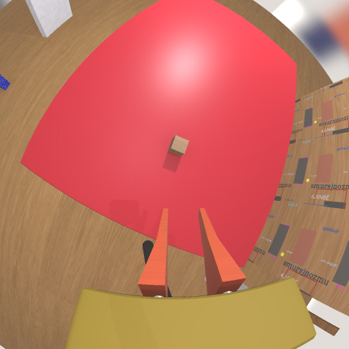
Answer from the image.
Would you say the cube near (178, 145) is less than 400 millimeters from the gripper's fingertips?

Yep.

